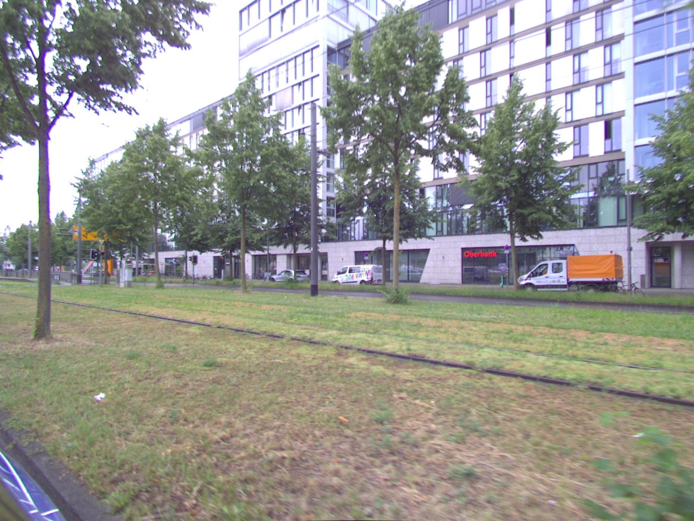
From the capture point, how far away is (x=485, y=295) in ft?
81.9

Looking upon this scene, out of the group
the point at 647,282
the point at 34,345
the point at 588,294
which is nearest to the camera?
the point at 34,345

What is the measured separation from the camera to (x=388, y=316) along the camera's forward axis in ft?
40.1

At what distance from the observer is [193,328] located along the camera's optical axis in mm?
10115

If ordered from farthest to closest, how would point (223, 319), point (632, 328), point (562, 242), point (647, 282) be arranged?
point (562, 242) → point (647, 282) → point (223, 319) → point (632, 328)

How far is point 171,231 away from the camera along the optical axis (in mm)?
52326

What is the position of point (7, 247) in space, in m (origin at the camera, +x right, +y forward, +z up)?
(-48.58, 63.33, 1.85)

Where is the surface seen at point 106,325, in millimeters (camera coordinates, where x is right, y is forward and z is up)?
(-6096, 11150, -1608)

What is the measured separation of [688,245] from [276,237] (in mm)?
32836

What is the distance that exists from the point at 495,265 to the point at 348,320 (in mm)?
35594

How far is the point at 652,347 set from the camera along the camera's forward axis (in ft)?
23.6

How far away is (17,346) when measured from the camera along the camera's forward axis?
7.82 metres

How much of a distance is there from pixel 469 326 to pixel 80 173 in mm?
37178

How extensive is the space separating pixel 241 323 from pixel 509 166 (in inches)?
747

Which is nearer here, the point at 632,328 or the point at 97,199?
the point at 632,328

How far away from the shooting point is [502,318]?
11.5m

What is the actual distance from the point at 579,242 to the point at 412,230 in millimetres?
14800

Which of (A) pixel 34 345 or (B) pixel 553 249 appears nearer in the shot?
(A) pixel 34 345

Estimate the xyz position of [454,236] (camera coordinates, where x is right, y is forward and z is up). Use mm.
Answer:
(10698, 42597, 2313)

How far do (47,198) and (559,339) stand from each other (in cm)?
1000

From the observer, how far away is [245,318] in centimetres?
1224

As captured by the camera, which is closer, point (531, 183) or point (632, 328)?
point (632, 328)

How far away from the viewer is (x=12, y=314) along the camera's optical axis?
44.9 ft
